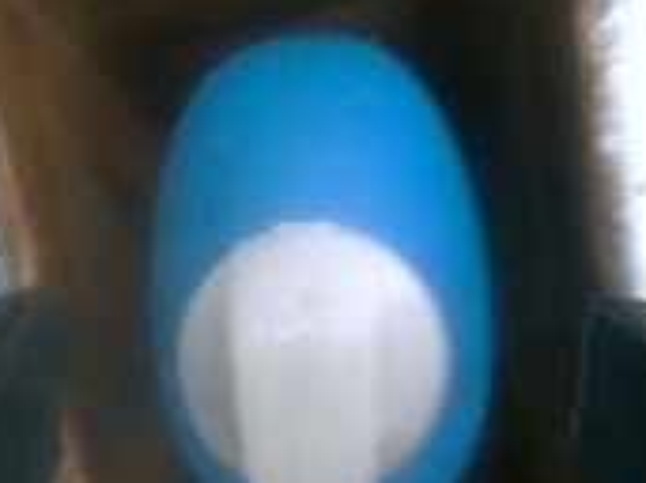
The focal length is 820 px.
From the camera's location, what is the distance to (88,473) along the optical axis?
142 millimetres

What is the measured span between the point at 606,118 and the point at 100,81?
11.4cm

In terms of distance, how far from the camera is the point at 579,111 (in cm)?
12.7

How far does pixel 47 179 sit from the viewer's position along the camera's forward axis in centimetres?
14.8

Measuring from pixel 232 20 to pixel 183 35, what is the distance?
0.015m

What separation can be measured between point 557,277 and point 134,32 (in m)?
0.133

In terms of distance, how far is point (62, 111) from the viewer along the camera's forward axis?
0.161 m

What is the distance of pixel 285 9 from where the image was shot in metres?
0.248

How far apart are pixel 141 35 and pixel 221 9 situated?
0.023 m

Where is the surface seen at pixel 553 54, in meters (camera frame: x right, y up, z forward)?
(0.035, 0.029, 0.137)

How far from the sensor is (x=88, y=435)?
144 mm

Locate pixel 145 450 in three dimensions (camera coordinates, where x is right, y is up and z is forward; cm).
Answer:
(-3.9, -4.5, 17.1)

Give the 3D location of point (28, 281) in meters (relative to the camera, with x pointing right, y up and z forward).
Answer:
(-0.050, -0.007, 0.135)

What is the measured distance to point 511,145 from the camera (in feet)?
0.555

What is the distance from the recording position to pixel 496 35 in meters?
0.174

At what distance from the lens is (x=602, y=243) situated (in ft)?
0.421
